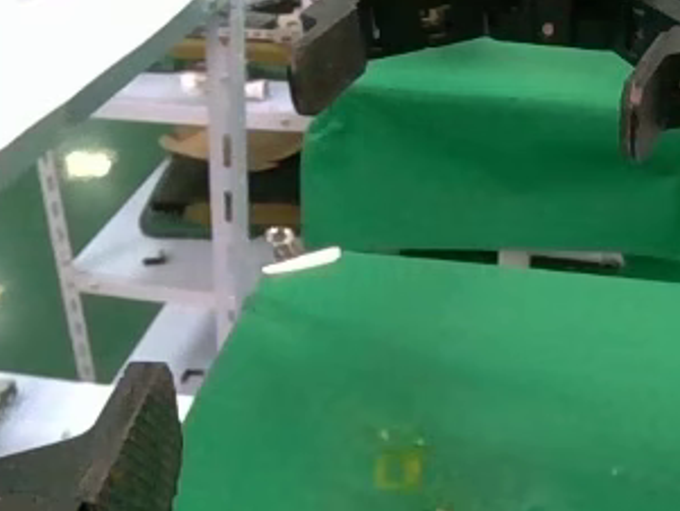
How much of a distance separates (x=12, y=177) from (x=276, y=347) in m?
0.35

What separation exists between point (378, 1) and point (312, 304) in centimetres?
52.4

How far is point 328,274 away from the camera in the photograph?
882 millimetres

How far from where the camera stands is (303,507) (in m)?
0.63

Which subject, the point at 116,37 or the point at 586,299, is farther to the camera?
the point at 586,299

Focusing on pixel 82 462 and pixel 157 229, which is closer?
pixel 82 462

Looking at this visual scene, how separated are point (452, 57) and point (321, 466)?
0.85 meters

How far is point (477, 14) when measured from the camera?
34.6 cm

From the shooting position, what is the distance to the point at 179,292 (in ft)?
5.31

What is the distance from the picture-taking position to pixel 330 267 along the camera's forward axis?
89.2 cm

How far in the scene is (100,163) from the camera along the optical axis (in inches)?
111.19

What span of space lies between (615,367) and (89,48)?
1.508ft

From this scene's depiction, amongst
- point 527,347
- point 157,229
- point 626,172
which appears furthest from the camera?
point 157,229

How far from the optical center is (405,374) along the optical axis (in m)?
0.76

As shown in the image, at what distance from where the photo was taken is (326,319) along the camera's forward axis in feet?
2.69

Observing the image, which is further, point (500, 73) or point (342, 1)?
point (500, 73)

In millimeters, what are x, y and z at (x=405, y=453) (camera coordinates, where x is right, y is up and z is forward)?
(46, -139, 680)

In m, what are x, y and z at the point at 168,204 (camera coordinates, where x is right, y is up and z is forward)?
(-0.309, 0.090, 1.835)

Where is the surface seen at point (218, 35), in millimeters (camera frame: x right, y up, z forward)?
(-88, 161, 745)

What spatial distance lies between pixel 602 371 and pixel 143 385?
0.67 m

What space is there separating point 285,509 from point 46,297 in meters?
1.70

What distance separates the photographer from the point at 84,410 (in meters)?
0.90

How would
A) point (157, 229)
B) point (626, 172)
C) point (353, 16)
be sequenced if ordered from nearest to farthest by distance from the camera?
point (353, 16) < point (626, 172) < point (157, 229)
